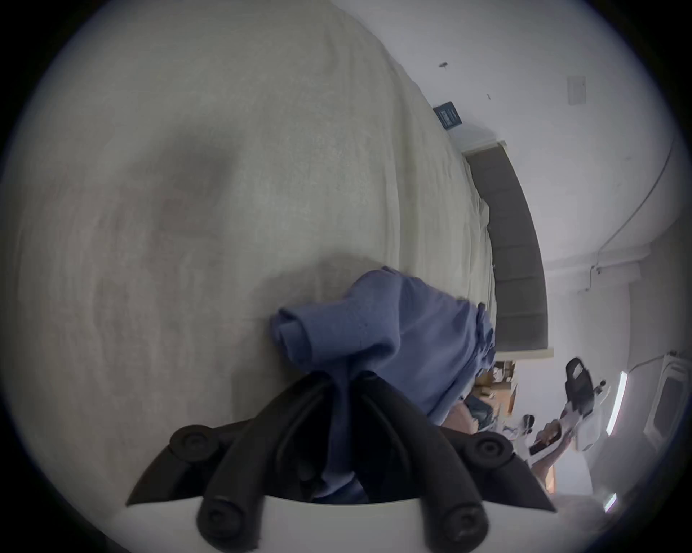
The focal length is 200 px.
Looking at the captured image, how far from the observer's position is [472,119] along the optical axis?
2.530 ft

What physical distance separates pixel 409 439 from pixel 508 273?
1005 millimetres

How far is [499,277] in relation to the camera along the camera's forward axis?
771 mm

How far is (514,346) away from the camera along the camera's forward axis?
0.68 meters

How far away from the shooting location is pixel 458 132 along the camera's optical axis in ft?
2.90

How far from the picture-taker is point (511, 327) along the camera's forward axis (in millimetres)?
702

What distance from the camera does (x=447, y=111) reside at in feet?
2.48

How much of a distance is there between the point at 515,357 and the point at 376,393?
1005 millimetres

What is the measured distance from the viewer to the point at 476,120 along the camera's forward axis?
0.77 m

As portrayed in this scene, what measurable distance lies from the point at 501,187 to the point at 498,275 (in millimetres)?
474

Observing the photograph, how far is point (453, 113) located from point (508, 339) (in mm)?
1169

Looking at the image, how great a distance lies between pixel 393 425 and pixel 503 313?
3.198 ft

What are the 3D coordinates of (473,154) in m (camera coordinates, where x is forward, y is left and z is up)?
(0.909, -0.744, 0.725)

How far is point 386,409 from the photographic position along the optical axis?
64 mm

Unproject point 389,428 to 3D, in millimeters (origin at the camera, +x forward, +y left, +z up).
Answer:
(56, -14, -51)

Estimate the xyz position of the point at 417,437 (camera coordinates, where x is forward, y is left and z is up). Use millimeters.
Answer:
(48, -22, -50)

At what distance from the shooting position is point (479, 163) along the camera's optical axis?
88.2 centimetres
